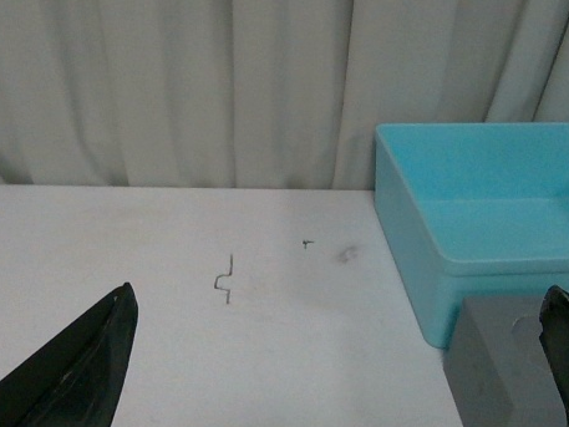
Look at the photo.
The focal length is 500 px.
Q: Looking at this photo, what's the depth of the point at [275, 201]?
(A) 59.4 centimetres
(B) 31.7 centimetres
(C) 111.4 centimetres
A: (A) 59.4 centimetres
Q: What is the distance between the camera and the point at [296, 193]?
(A) 28.3 centimetres
(B) 61.1 centimetres
A: (B) 61.1 centimetres
Q: Which one is more distant from the lens: the point at [277, 379] or the point at [253, 288]?
(A) the point at [253, 288]
(B) the point at [277, 379]
A: (A) the point at [253, 288]
Q: How far is the point at [136, 19] away from the point at [157, 320]?
(A) 156.4 centimetres
(B) 28.7 centimetres
(C) 88.9 centimetres
(D) 50.5 centimetres
A: (B) 28.7 centimetres
Q: What distance separates the point at [296, 193] from the point at [183, 391]?
(A) 29.5 centimetres
(B) 46.4 centimetres
A: (A) 29.5 centimetres
Q: distance camera the point at [183, 391]
(A) 14.2 centimetres
(B) 37.9 centimetres
(C) 23.2 centimetres
A: (B) 37.9 centimetres
Q: Say the depth of the point at [157, 320].
(A) 26.4 centimetres
(B) 43.8 centimetres
A: (B) 43.8 centimetres
Q: Kindly provide the distance between the point at [277, 379] and the point at [275, 201].
(A) 24.9 centimetres
(B) 48.7 centimetres
(C) 6.5 centimetres
(D) 12.8 centimetres
A: (A) 24.9 centimetres
